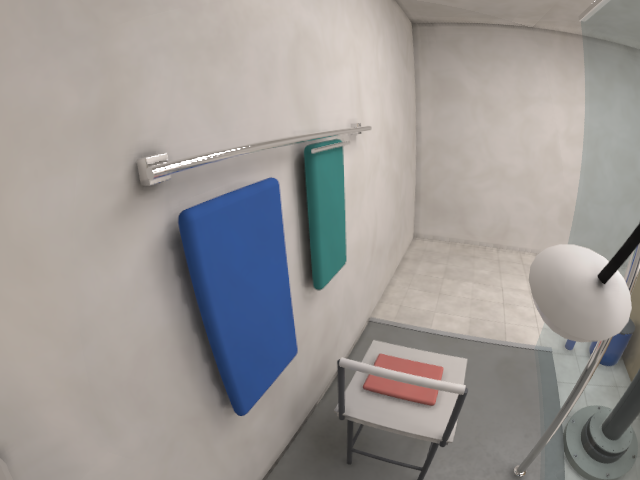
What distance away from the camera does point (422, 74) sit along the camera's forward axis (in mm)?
3118

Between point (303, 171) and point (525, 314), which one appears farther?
point (525, 314)

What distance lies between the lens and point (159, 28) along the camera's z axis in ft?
1.774

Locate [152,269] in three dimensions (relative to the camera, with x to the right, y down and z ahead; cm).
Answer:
(-39.0, 6.9, 65.8)

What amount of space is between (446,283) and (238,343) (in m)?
2.454

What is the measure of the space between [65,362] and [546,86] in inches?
161.46

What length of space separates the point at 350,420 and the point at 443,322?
4.770 feet

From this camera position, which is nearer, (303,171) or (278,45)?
(278,45)

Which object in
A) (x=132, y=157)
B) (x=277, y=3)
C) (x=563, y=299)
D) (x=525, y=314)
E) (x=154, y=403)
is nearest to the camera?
(x=563, y=299)

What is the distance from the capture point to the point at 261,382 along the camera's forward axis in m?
0.959

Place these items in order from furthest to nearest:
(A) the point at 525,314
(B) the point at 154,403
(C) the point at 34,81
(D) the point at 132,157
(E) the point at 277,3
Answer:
1. (A) the point at 525,314
2. (E) the point at 277,3
3. (B) the point at 154,403
4. (D) the point at 132,157
5. (C) the point at 34,81

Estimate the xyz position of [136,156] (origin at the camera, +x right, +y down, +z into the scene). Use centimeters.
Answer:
(-39.4, -17.9, 57.8)

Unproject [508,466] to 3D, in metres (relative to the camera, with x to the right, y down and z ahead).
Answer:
(0.941, 1.131, 1.077)

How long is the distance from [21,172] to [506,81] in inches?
151.01

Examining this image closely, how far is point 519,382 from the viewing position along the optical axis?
157.5cm

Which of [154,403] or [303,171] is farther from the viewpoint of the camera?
[303,171]

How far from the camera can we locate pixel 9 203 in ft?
1.122

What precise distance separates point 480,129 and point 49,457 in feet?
13.058

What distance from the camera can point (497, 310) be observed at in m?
2.329

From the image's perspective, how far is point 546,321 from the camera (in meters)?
0.297

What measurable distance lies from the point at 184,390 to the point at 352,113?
4.959 feet

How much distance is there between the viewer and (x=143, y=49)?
523 mm

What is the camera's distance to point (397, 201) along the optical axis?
2823 mm
